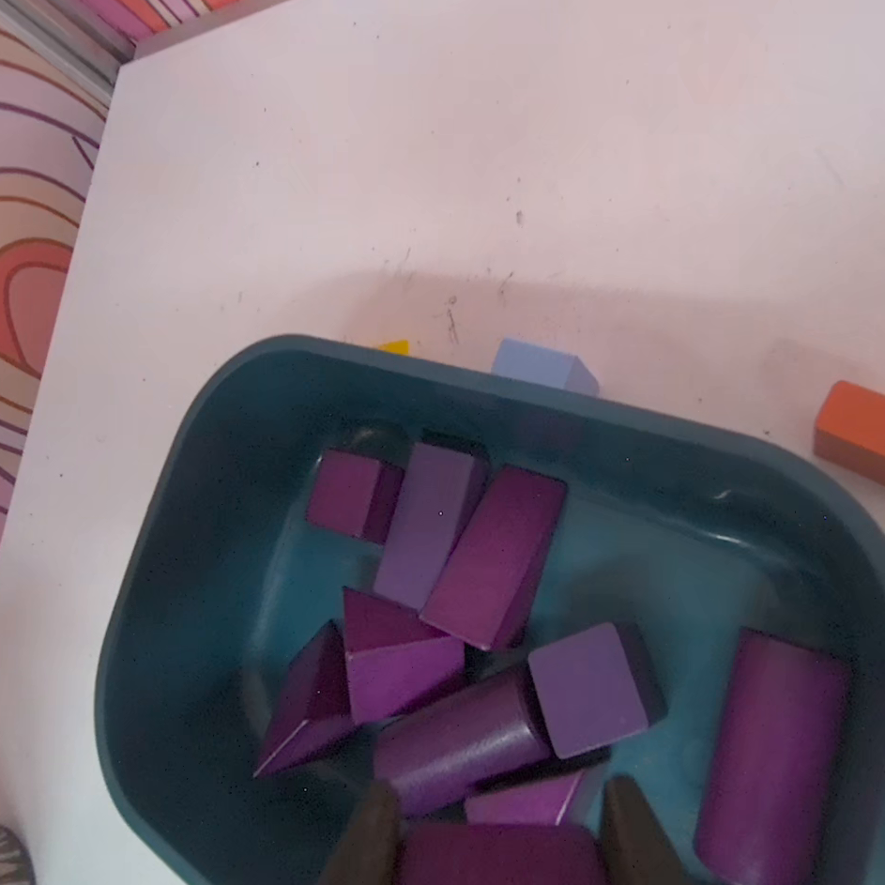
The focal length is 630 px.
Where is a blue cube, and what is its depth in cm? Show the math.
Location: (525, 360)
Opposite edges: (496, 355), (594, 376)
Span in the image = √((594 - 496)² + (376 - 355)²) = 100 px
Actual span ≈ 3.6 cm
Depth = focal length · actual span / span in the image = 630 · 3.6 / 100 = 22.7 cm
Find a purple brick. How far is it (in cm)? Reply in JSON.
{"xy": [756, 838], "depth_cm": 16.6}
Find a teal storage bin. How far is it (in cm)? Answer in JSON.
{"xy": [712, 537], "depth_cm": 21.1}
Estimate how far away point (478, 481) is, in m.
0.245
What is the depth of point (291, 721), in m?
0.227
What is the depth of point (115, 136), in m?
0.439
